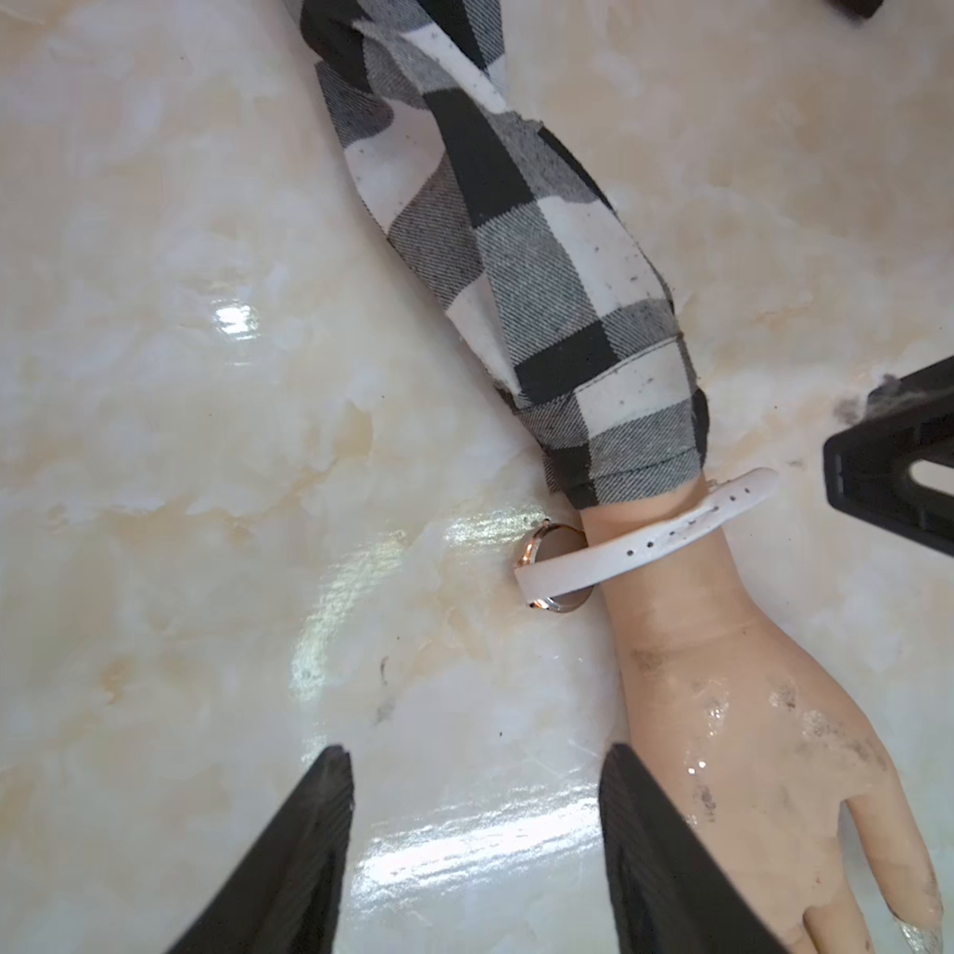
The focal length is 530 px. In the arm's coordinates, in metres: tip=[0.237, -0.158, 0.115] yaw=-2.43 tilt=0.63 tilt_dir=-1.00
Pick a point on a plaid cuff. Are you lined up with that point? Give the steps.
Plaid cuff: pixel (627, 429)
Spot straight below the gripper: (456, 663)
Error right in the image ~ 0.047 m
Error up in the image ~ 0.070 m
Image right, in the arm's axes = (cos(yaw), sin(yaw)) = (cos(-2.43), sin(-2.43)) = (-0.757, -0.653)
Image up, in the arm's axes = (-sin(yaw), cos(yaw)) = (0.653, -0.757)
Move = error right * image right + error up * image up = 0.047 * (-0.757, -0.653) + 0.070 * (0.653, -0.757) = (0.010, -0.084) m
New position = tip + move = (0.237, -0.158) + (0.010, -0.084) = (0.247, -0.242) m
Distance to move = sqrt(0.010**2 + (-0.084)**2) = 0.085 m
Lined up (within 0.02 m)? 0.085 >= 0.02, so no
